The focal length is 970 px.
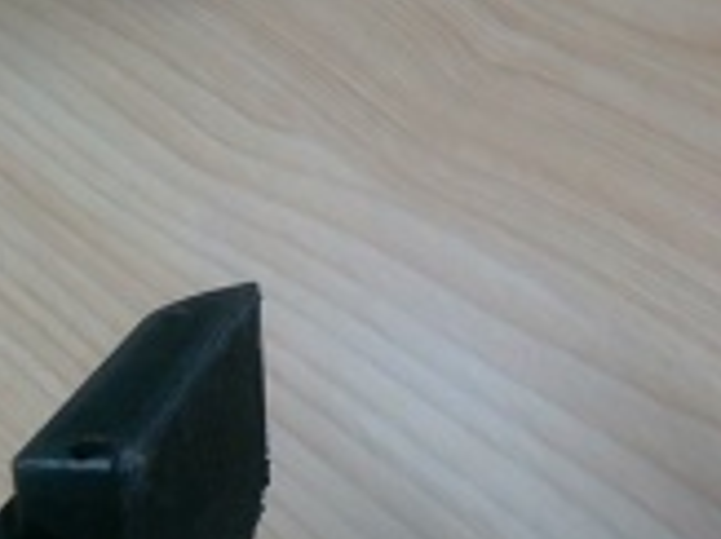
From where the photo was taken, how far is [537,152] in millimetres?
215

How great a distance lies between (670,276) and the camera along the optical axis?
0.618ft

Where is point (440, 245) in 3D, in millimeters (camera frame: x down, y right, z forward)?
(-5, 17, 200)

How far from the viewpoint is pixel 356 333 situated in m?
0.19

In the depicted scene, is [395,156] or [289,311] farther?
[395,156]

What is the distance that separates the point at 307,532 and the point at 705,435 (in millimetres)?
72

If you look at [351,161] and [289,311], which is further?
[351,161]

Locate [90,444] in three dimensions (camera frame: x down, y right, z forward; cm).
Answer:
(1.2, -1.9, 7.0)

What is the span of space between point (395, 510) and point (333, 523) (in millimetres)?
11

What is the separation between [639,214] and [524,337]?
0.04 meters

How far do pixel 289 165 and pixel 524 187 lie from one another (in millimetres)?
53

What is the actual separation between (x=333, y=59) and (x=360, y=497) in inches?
4.71

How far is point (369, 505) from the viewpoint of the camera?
164 mm

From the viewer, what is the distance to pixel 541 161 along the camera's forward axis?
0.697ft

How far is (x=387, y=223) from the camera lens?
20.5cm

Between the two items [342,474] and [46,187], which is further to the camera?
[46,187]

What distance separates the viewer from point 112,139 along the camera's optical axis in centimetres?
23.1

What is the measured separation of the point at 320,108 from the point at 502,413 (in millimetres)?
93

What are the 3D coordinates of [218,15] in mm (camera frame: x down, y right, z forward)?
(-66, -36, 258)

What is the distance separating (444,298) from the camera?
191 mm

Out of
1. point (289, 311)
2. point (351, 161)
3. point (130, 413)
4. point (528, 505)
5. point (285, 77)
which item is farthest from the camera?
point (285, 77)

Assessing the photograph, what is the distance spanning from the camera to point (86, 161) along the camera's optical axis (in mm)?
227

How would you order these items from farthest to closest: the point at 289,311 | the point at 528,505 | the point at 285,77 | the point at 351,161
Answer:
the point at 285,77
the point at 351,161
the point at 289,311
the point at 528,505
